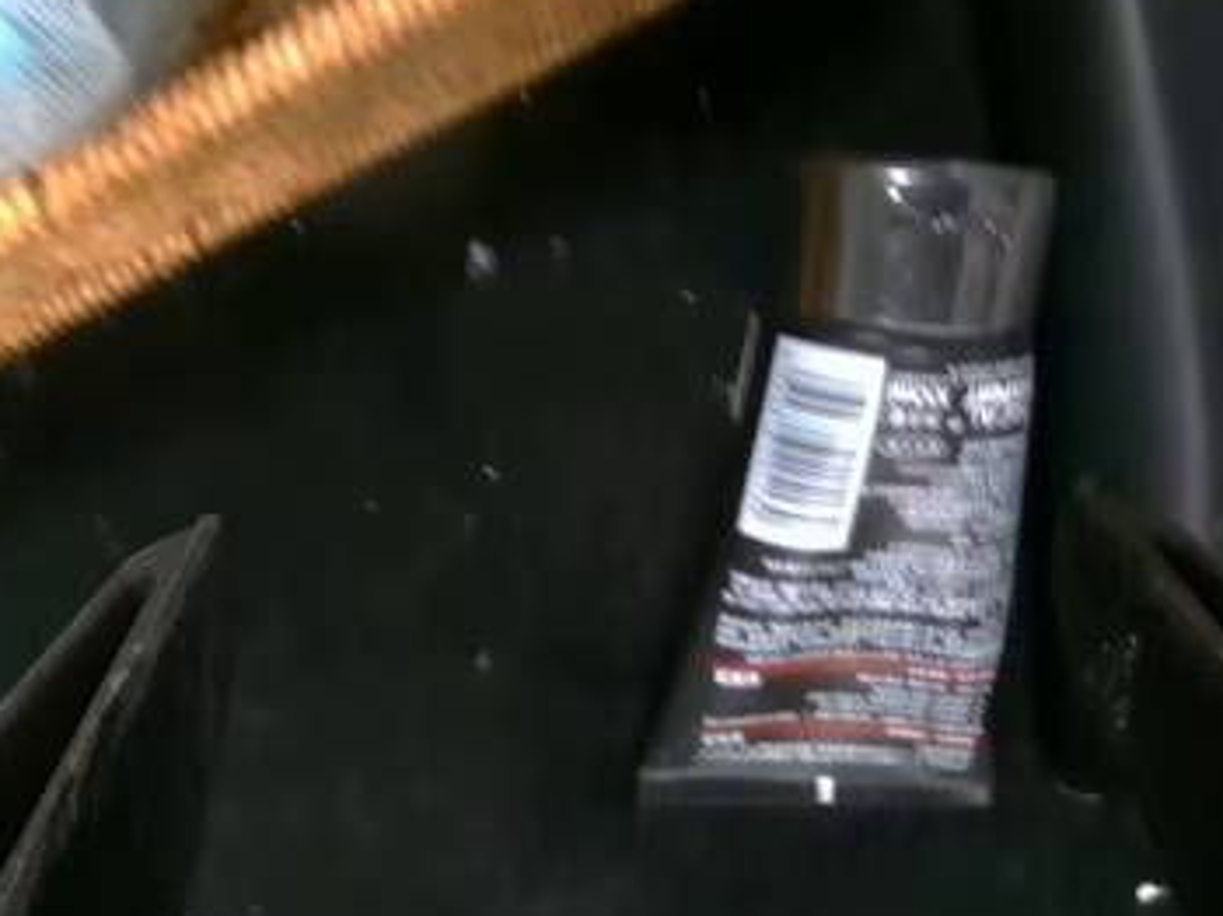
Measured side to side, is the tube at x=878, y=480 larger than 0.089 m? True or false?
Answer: false
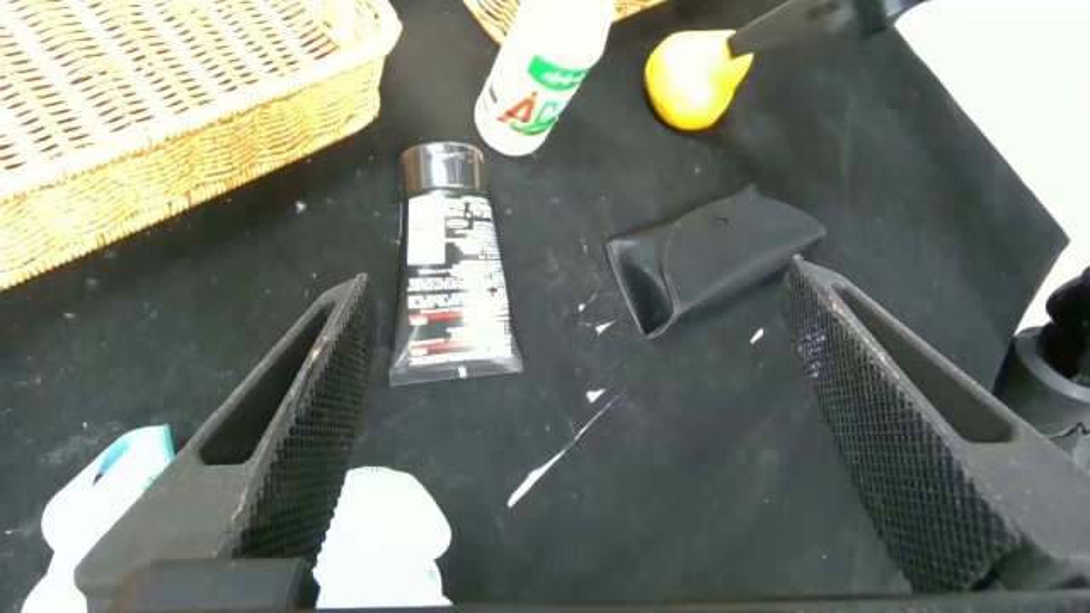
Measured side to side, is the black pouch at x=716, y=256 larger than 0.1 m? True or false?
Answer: false
